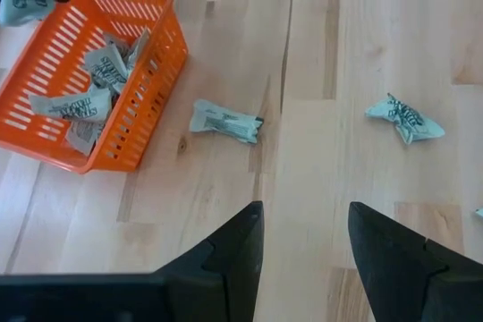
Fingertips to the basket at (48, 74), what's the distance? Reply in plain English.
About 270 millimetres from the basket at (48, 74).
Where is the packet at (216, 117) vertically relative to where my hand is pointing, in the wrist camera image? Reply in plain English.
Target offset 10 millimetres up.
Do I correct left or right to get aligned with the packet at (216, 117)? Reply in plain English.
Should be left.
